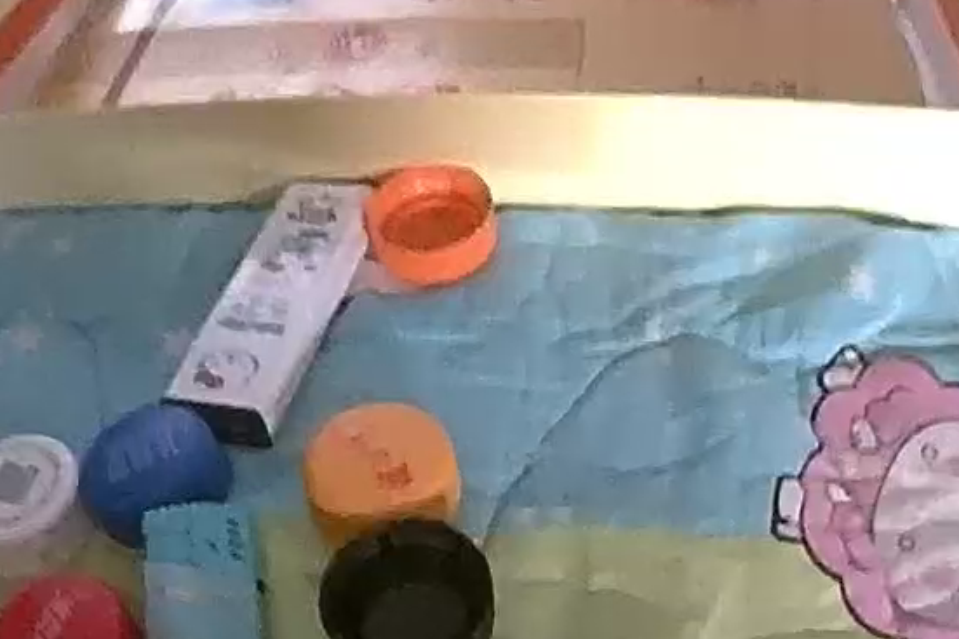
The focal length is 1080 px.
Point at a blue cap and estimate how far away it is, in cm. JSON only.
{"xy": [155, 464], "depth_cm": 21.0}
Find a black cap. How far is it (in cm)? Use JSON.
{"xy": [408, 603], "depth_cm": 18.8}
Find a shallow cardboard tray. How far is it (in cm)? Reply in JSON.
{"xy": [469, 155], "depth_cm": 25.9}
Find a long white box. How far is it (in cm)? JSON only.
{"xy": [277, 321], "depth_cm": 23.7}
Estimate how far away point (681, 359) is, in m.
0.226
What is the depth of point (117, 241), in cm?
28.2
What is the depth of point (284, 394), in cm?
22.7
